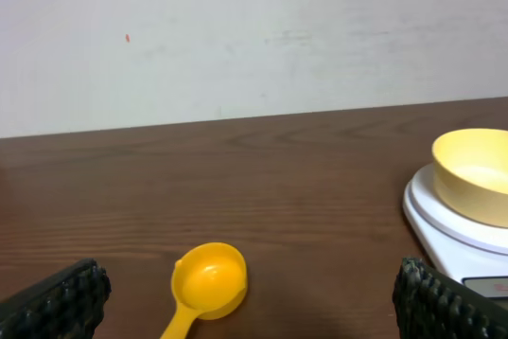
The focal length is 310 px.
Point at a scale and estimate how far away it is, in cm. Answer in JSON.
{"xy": [496, 258], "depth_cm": 25.8}
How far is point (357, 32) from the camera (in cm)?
54.1
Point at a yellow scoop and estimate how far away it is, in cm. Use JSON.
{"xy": [210, 271], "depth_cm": 29.1}
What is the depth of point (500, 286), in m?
0.240
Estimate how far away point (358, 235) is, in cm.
32.6
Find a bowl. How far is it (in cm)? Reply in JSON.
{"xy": [494, 164], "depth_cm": 32.2}
